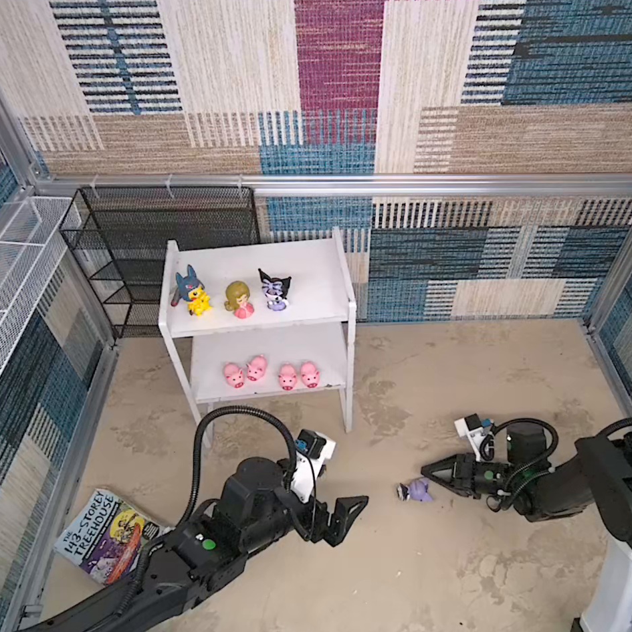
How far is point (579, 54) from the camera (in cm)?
81.0
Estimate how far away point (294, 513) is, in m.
0.680
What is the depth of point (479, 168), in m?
0.968
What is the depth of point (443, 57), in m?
0.808
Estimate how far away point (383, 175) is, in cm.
97.8
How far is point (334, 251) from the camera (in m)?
0.857
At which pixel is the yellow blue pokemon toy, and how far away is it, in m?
(190, 290), 0.751 m
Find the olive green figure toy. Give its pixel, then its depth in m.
(237, 302), 0.762 m
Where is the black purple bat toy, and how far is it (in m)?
(275, 289), 0.749 m
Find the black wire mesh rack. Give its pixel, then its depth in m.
(126, 234), 1.058 m
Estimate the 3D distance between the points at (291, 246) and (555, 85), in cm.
51.6
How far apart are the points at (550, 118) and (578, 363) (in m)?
0.533
